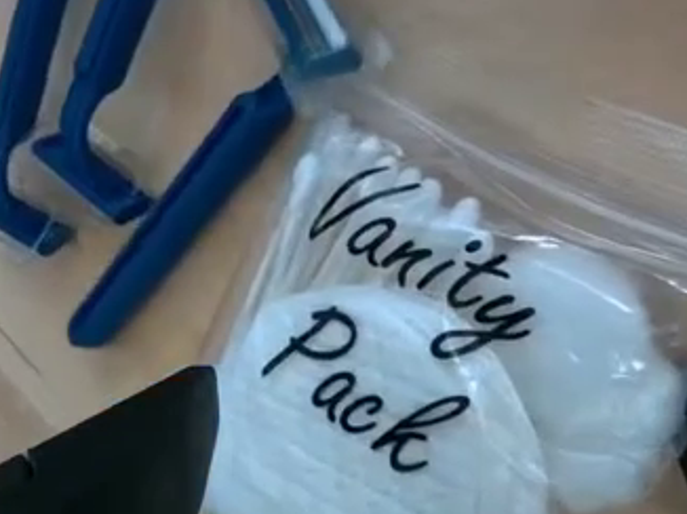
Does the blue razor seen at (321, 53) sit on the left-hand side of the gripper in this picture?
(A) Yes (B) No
A

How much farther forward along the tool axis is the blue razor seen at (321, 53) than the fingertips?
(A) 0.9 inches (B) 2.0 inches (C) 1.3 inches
C

